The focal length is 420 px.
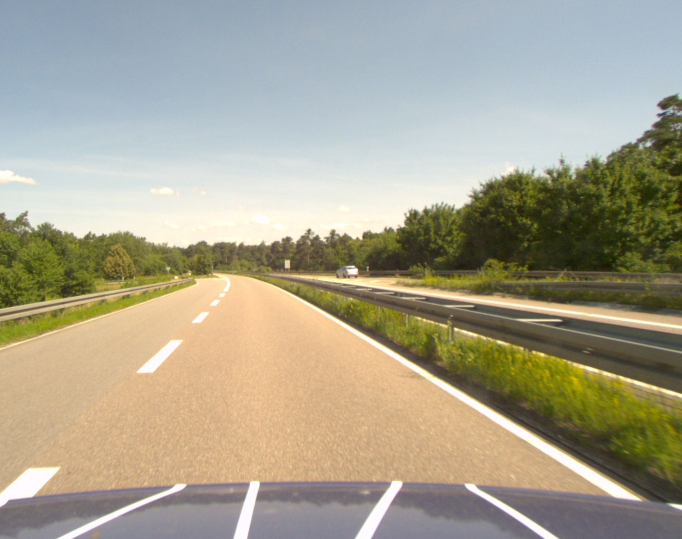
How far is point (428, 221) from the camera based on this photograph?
4752cm

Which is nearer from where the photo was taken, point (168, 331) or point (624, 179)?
point (168, 331)

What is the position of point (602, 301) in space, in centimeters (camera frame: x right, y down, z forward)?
(732, 96, 1412)

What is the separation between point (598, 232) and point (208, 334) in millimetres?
26832

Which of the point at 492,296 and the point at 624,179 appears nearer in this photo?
the point at 492,296

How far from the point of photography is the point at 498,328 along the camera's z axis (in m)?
6.81

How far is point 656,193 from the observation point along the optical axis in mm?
29125

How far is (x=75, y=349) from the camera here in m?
8.42

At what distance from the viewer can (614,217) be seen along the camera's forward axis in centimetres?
2848

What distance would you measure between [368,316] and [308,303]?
6.90 meters

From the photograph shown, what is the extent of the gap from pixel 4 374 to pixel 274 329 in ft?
19.9

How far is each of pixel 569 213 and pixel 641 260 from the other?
4833mm

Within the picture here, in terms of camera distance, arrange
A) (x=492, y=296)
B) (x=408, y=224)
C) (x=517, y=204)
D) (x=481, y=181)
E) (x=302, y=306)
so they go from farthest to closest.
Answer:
(x=408, y=224) > (x=481, y=181) > (x=517, y=204) > (x=492, y=296) > (x=302, y=306)

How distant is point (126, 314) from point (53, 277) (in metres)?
37.1

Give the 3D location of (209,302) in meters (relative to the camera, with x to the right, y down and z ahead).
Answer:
(-6.71, 1.65, 20.24)

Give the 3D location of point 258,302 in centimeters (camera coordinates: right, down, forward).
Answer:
(-398, 157, 1917)

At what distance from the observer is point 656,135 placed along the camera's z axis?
198ft

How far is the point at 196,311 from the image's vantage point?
15794 millimetres

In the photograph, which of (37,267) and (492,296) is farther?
(37,267)

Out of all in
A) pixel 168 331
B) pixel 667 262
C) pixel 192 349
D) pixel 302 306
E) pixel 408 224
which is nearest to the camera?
pixel 192 349

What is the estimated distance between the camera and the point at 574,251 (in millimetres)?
31553

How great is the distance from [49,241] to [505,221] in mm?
46040

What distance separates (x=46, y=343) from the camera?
906 centimetres
